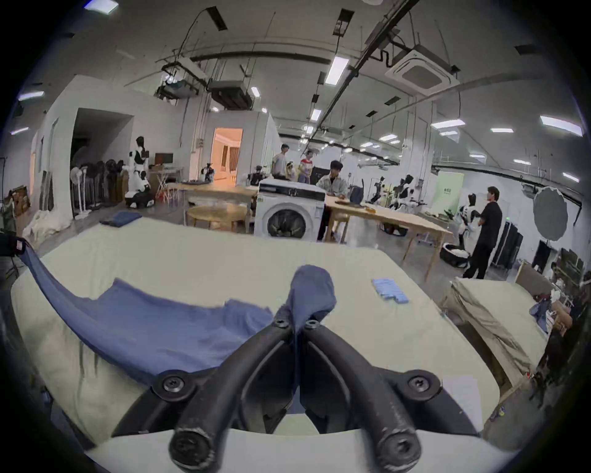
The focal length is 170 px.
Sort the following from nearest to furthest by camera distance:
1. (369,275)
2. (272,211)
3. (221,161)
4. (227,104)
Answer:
(369,275)
(272,211)
(227,104)
(221,161)

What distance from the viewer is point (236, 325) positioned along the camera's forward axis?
0.420 meters

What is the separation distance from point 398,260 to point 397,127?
7003 mm

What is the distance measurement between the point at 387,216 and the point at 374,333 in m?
1.426

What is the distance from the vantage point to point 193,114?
442.4 centimetres

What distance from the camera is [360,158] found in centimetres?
781.0

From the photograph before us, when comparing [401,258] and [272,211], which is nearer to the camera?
[272,211]

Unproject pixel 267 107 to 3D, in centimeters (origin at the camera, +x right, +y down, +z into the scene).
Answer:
(-139.6, -635.2, 700.1)

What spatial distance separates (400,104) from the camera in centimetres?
529.4

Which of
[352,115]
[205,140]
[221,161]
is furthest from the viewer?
[352,115]

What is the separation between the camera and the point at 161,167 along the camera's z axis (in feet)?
12.748

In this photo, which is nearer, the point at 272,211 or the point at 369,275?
the point at 369,275

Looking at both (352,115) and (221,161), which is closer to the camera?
(221,161)

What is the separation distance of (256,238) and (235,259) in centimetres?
28.9

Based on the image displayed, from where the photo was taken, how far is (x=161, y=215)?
2.683 metres

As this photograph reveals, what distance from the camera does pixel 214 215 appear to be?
1.755 m

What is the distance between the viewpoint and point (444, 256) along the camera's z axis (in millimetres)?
2783

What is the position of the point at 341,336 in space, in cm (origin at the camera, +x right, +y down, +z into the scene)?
(13.4, 28.8, 44.3)

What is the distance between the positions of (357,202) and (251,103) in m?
5.870

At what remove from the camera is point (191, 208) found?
1864 mm

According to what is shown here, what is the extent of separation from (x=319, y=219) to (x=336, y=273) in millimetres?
876

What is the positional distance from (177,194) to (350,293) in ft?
15.858

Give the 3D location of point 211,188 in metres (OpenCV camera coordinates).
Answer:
(-0.815, -0.460, 1.525)
